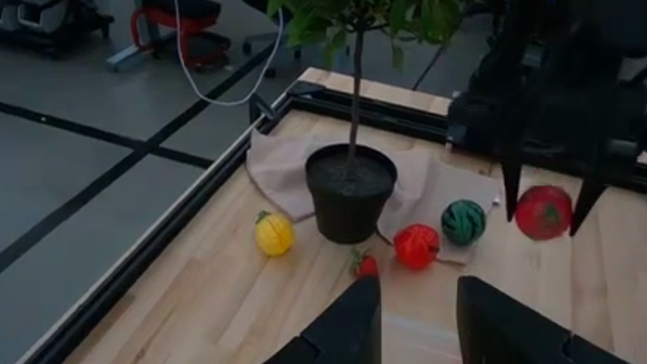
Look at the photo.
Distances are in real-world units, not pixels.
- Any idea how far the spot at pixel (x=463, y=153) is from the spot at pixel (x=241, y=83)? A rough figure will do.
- approximately 2.2 meters
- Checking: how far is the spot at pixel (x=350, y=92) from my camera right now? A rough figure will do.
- approximately 1.0 meters
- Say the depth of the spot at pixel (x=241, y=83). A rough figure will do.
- approximately 2.8 meters
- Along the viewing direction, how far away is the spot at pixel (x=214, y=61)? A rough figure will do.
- approximately 3.0 meters
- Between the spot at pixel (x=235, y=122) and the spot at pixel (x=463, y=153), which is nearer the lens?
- the spot at pixel (x=463, y=153)
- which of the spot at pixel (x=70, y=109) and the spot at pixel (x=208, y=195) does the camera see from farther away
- the spot at pixel (x=70, y=109)
